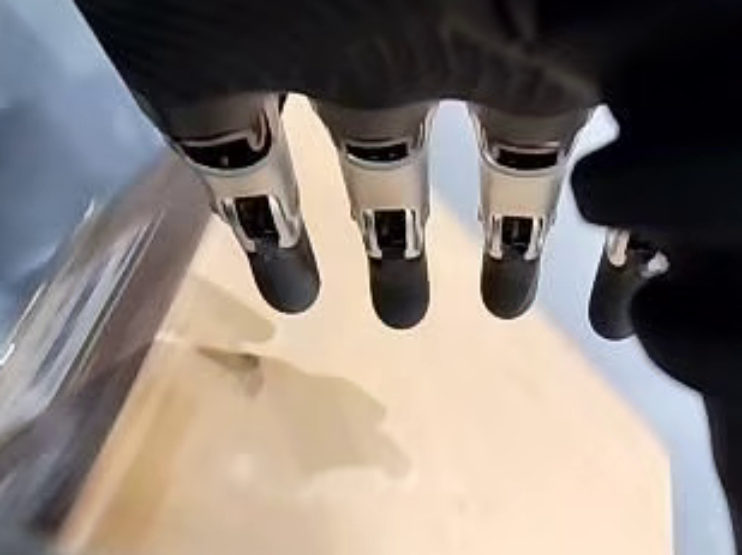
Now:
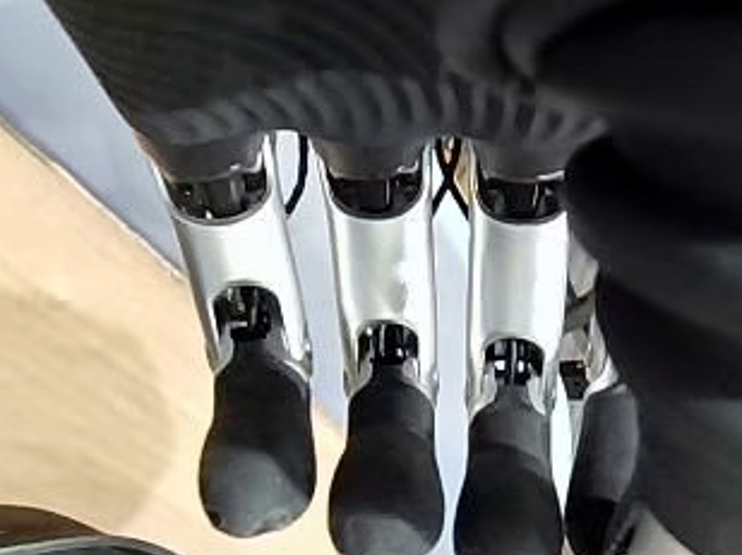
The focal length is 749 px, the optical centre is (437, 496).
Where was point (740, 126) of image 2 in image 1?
on the gripper
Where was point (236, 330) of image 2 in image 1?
moved
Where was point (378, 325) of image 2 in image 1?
moved
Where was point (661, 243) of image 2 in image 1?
on the gripper
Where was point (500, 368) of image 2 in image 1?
moved
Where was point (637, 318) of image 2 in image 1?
on the gripper
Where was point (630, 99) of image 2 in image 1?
on the gripper
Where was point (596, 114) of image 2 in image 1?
on the gripper
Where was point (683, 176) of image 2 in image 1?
on the gripper
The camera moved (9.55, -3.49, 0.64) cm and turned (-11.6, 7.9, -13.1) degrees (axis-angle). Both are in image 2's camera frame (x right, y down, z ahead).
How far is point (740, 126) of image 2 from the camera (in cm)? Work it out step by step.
In image 1: it moves with the camera, so can't triangulate
Depth by eye ≈ 5.1 cm
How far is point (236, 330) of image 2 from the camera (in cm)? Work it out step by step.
In image 1: it moved, so can't triangulate
Depth by eye ≈ 13.7 cm
